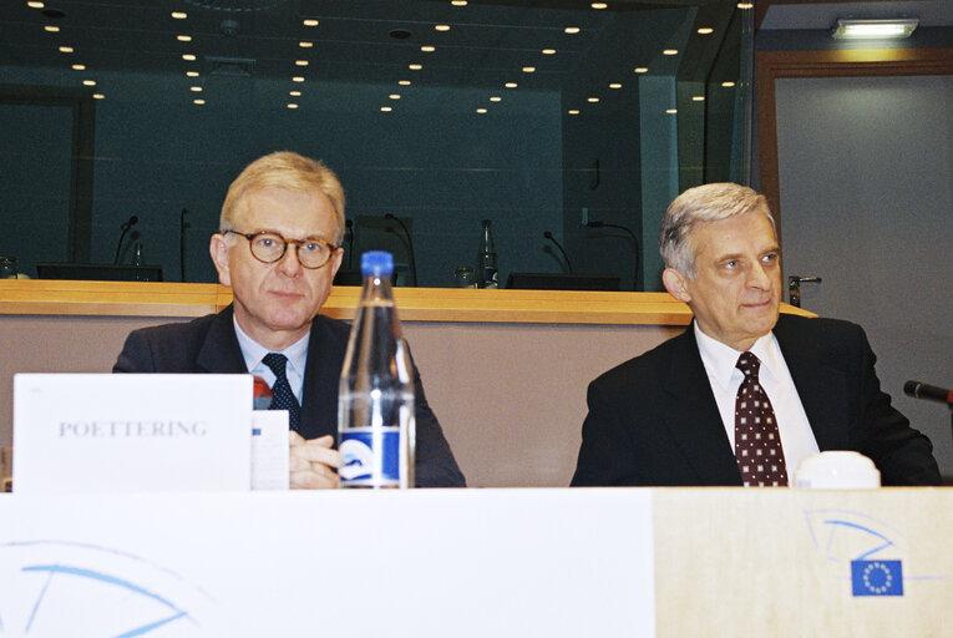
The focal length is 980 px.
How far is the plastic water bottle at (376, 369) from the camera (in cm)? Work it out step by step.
Edges: (376, 251), (376, 489)
True size parallel to the image plane ≈ 23.8 cm
Size in the image = 489 - 251 = 238 px
Depth = focal length · true size / size in the image = 980 · 23.8 / 238 = 98.0 cm
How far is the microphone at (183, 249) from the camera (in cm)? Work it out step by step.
Edges: (184, 208), (183, 282)
True size parallel to the image plane ≈ 30.7 cm
Size in the image = √((184 - 183)² + (282 - 208)²) = 74 px
Depth = focal length · true size / size in the image = 980 · 30.7 / 74 = 406.6 cm
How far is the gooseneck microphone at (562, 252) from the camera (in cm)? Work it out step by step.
Edges: (544, 231), (573, 271)
True size parallel to the image plane ≈ 21.2 cm
Size in the image = √((573 - 544)² + (271 - 231)²) = 49 px
Depth = focal length · true size / size in the image = 980 · 21.2 / 49 = 424.0 cm
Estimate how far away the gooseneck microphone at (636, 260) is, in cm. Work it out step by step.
Edges: (587, 220), (639, 287)
True size parallel to the image plane ≈ 34.8 cm
Size in the image = √((639 - 587)² + (287 - 220)²) = 85 px
Depth = focal length · true size / size in the image = 980 · 34.8 / 85 = 401.2 cm
